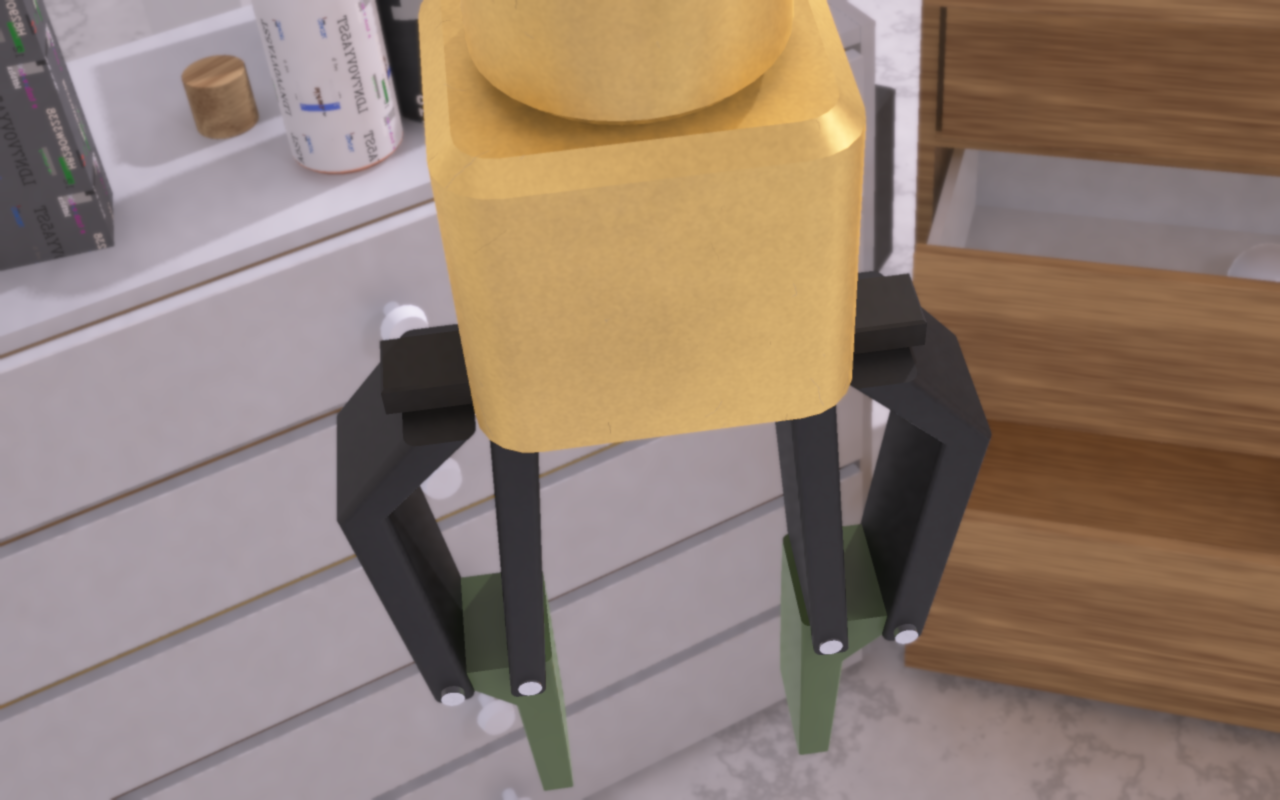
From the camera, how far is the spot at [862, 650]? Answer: roughly 1.430 meters
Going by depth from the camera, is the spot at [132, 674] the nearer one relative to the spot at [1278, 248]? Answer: yep
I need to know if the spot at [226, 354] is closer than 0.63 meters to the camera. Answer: nope
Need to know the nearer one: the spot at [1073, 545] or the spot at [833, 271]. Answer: the spot at [833, 271]
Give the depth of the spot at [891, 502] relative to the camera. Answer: roughly 0.315 meters
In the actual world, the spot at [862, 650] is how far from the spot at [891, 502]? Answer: roughly 1.142 meters
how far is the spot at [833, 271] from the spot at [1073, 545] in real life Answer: roughly 0.922 meters
